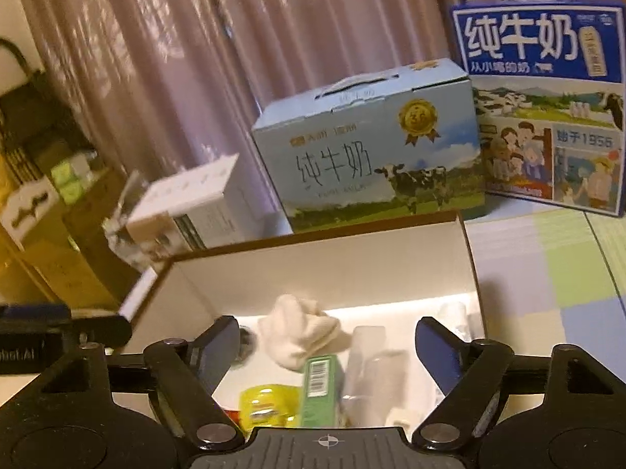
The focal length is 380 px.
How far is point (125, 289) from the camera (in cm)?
118.7
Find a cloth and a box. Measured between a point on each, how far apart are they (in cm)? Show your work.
Cloth: at (296, 329), depth ≈ 38.3 cm
Box: at (383, 145), depth ≈ 45.4 cm
Offset in the image plane ≈ 22.9 cm
Depth offset = 45.4 - 38.3 = 7.1 cm
Straight-line distance = sqrt(offset in the image plane^2 + depth offset^2) = sqrt(22.9^2 + 7.1^2) = 24.0 cm
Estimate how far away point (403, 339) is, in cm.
38.9
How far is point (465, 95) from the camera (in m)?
0.408
